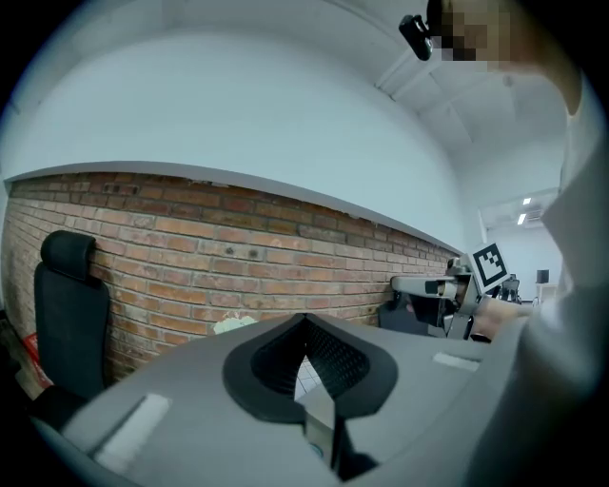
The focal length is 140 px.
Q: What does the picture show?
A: A fisheye view past a black gripper over a grey table, with a brick wall and a black office chair behind it and a person on the right near a device bearing a black-and-white square marker.
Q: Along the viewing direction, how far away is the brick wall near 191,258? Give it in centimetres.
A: 42.3 centimeters
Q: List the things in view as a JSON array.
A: ["brick wall", "white upper wall", "black office chair with headrest", "grey table", "black gripper fingers", "white strips on the table", "hand-held device with a black-and-white square marker", "person", "ceiling lights"]
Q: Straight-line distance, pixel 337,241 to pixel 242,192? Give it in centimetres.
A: 44.7 centimeters
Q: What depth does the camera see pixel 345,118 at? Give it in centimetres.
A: 57.4 centimeters
